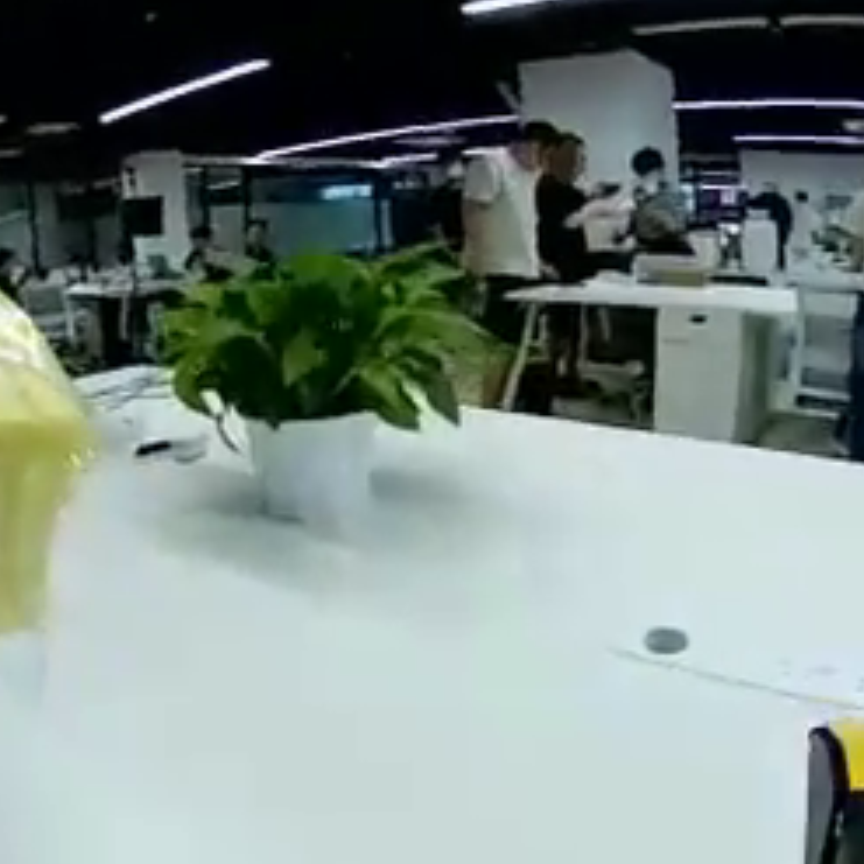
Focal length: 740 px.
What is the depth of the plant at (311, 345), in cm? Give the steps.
Actual span ≈ 35.3 cm
Endpoints: (170, 357), (480, 332)
Span in the image = sqrt((480 - 170)^2 + (357 - 332)^2) = 311 px
Depth = focal length * actual span / span in the image = 740 * 35.3 / 311 = 84.0 cm
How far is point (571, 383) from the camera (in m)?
4.083
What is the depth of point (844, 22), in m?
3.492
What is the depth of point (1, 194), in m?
5.338
